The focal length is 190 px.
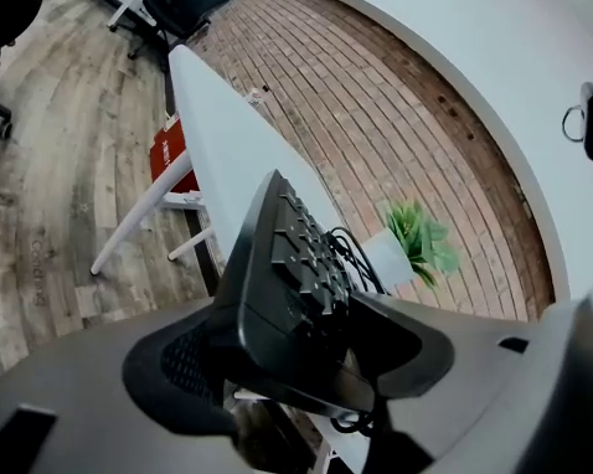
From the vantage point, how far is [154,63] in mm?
990

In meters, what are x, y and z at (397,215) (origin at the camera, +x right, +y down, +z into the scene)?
(0.178, -0.034, 0.306)

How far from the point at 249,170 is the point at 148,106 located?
1.50 m

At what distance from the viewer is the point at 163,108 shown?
101.0 centimetres

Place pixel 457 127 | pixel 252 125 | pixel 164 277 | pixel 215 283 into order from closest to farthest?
pixel 252 125, pixel 457 127, pixel 164 277, pixel 215 283

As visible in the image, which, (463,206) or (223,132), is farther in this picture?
(463,206)

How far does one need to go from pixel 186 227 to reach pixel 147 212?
68.0 centimetres

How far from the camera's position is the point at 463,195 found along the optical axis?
539 mm

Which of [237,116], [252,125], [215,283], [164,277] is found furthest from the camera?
[215,283]

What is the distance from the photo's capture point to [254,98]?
66.4 centimetres

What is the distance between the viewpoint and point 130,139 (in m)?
0.73

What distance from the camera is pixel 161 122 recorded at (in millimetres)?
971

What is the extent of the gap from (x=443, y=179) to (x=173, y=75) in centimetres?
79.1

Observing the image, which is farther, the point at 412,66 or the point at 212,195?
the point at 412,66

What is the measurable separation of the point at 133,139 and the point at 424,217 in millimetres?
1323

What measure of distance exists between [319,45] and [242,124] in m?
1.02

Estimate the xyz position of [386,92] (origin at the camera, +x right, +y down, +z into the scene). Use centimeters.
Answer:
(38.6, -58.8, 59.5)

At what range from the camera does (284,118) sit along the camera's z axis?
0.75 meters

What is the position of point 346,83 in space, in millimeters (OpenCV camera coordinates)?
(231, -668, 645)

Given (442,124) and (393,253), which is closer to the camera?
(393,253)

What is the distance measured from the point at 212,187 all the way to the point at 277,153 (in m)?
0.20

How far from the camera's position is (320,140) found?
700 mm

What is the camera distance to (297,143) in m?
0.73
